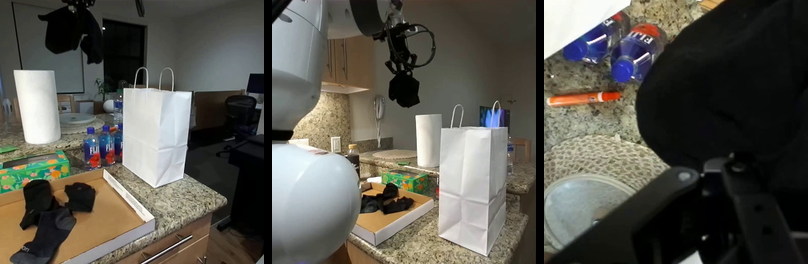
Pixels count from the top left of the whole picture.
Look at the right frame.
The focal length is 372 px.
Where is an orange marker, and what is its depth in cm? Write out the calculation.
Position in the image: (581, 98)
Opposite edges: (546, 101), (621, 95)
Apparent span = sqrt((621 - 546)^2 + (101 - 95)^2) = 75 px
Real span: about 13.0 cm
Distance from the camera = focal length * real span / apparent span = 372 * 13.0 / 75 = 64.5 cm
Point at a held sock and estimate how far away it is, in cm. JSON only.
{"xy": [738, 76], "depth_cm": 14.3}
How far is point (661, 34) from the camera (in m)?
0.67
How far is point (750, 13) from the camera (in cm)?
14.6
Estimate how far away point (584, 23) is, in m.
0.50
